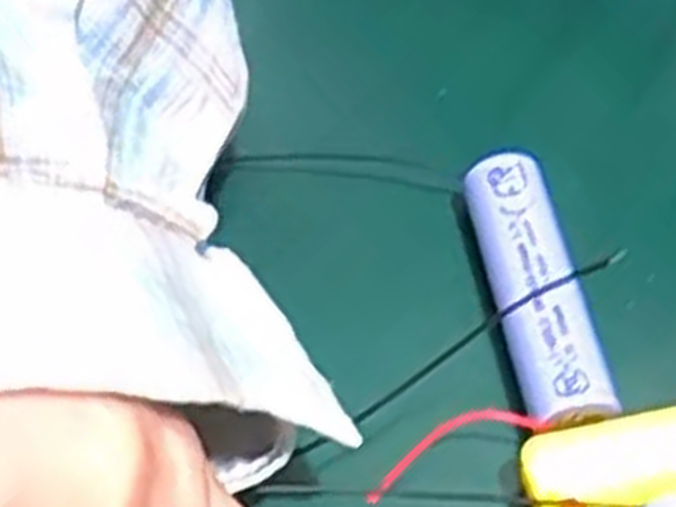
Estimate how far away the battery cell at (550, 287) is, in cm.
26.4
